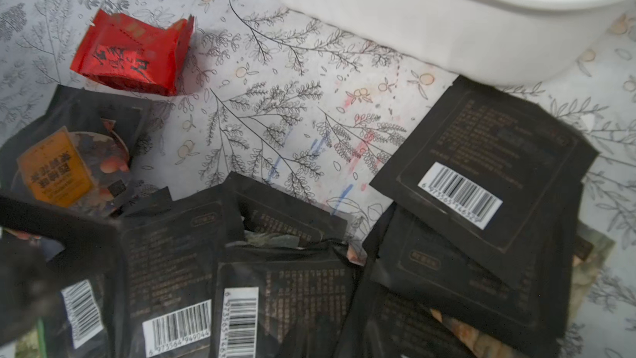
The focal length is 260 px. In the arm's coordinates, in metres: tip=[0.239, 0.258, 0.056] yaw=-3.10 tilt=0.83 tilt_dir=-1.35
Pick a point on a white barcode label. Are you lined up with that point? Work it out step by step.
White barcode label: at (237, 341)
Going straight down, the gripper lands at: (349, 327)
Error right in the image ~ -0.055 m
Error up in the image ~ -0.008 m
Image right, in the arm's axes = (cos(yaw), sin(yaw)) = (cos(-3.10), sin(-3.10)) = (-0.999, -0.042)
Image up, in the arm's axes = (-sin(yaw), cos(yaw)) = (0.042, -0.999)
Move = error right * image right + error up * image up = -0.055 * (-0.999, -0.042) + (-0.008) * (0.042, -0.999) = (0.055, 0.010) m
New position = tip + move = (0.239, 0.258) + (0.055, 0.010) = (0.294, 0.268) m
Distance to move = sqrt(0.055**2 + 0.010**2) = 0.056 m
Lined up (within 0.02 m)? 0.056 >= 0.02, so no
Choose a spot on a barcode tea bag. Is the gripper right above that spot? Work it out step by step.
Barcode tea bag: at (487, 169)
Going straight down, the gripper lands at: (349, 327)
Error right in the image ~ 0.071 m
Error up in the image ~ 0.068 m
Image right, in the arm's axes = (cos(yaw), sin(yaw)) = (cos(-3.10), sin(-3.10)) = (-0.999, -0.042)
Image up, in the arm's axes = (-sin(yaw), cos(yaw)) = (0.042, -0.999)
Move = error right * image right + error up * image up = 0.071 * (-0.999, -0.042) + 0.068 * (0.042, -0.999) = (-0.068, -0.071) m
New position = tip + move = (0.239, 0.258) + (-0.068, -0.071) = (0.171, 0.187) m
Distance to move = sqrt((-0.068)**2 + (-0.071)**2) = 0.098 m
Lined up (within 0.02 m)? 0.098 >= 0.02, so no
